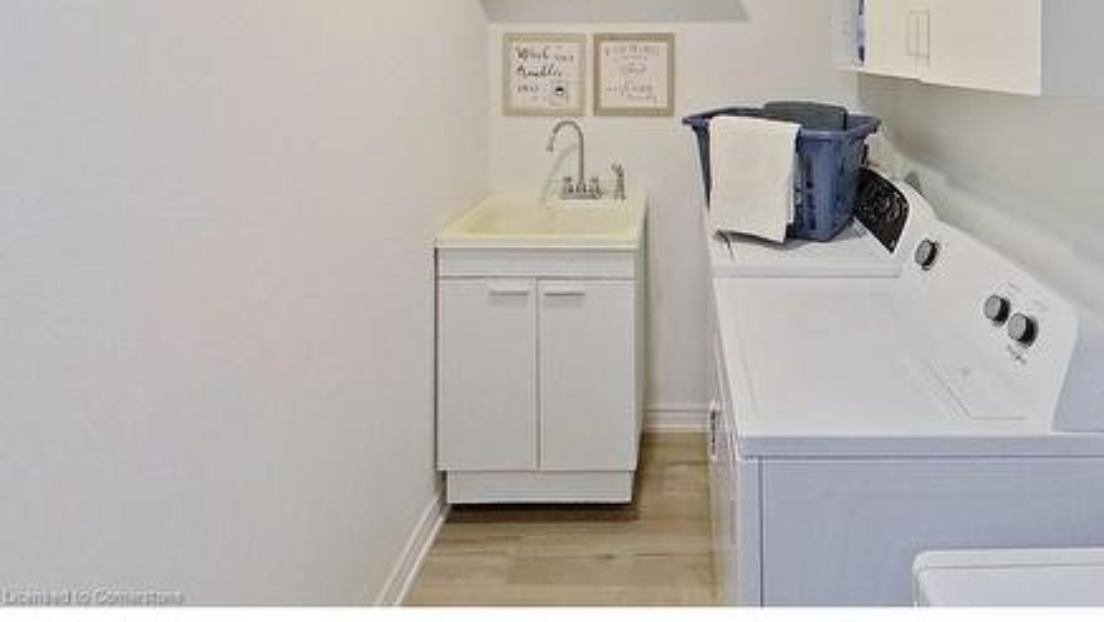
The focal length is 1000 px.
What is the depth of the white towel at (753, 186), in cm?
285.4
